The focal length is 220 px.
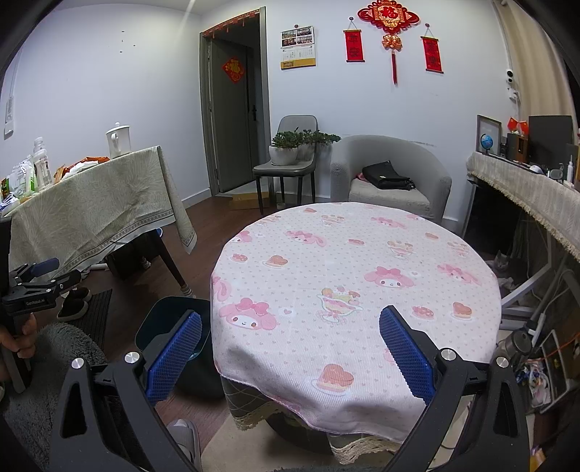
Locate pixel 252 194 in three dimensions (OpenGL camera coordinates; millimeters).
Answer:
(-360, 498, -2120)

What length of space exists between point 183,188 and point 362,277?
2311 mm

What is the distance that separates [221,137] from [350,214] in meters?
2.414

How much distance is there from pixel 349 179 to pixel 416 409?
3.772ft

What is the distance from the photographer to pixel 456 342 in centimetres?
18.0

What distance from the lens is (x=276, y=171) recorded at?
1.501 m

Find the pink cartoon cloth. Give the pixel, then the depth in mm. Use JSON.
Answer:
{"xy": [355, 276], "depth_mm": 304}

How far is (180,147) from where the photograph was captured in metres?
1.960

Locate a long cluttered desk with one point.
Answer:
(529,192)

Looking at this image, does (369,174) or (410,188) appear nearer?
(410,188)

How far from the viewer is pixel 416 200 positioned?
107.8 centimetres

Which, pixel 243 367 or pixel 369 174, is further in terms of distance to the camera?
pixel 369 174

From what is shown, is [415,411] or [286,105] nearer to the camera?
[415,411]

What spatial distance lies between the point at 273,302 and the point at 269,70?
6.860 feet

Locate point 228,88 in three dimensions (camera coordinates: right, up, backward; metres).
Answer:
(-0.745, 1.913, -2.149)

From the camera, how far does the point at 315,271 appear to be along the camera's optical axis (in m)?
0.319

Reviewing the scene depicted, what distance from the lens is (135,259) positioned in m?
1.183

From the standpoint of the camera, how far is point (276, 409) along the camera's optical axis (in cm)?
29.4

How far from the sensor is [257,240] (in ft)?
1.342
